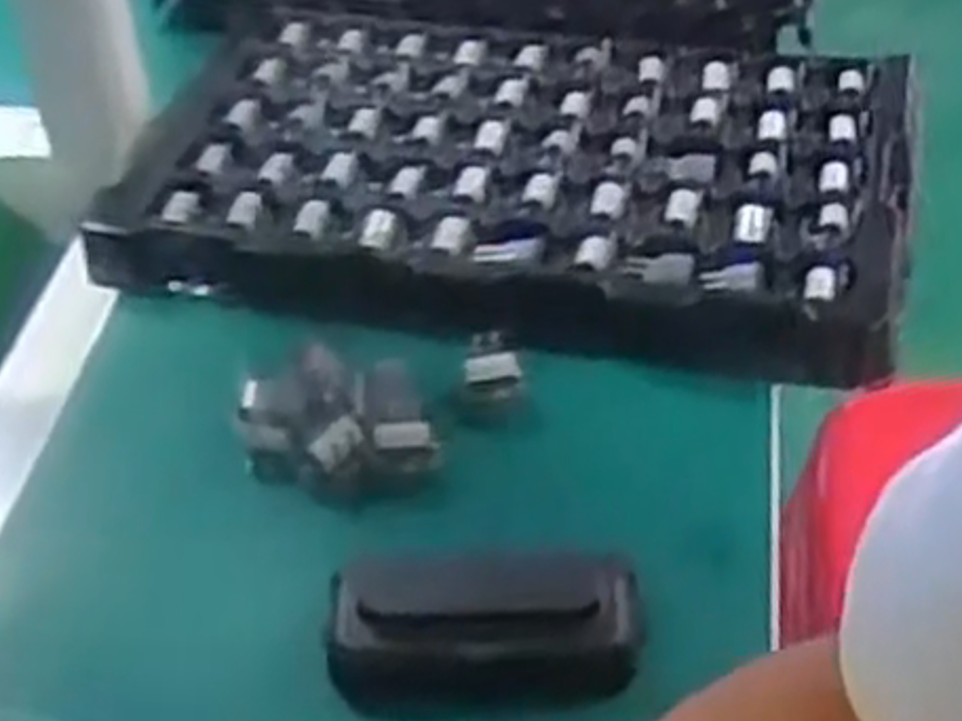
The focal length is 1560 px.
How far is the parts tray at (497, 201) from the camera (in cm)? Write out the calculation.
Edges: (92, 206), (907, 269)
Real size ≈ 39.3 cm
Apparent size = √((907 - 92)² + (269 - 206)²) = 817 px
Depth = focal length × real size / apparent size = 1560 × 39.3 / 817 = 75.0 cm
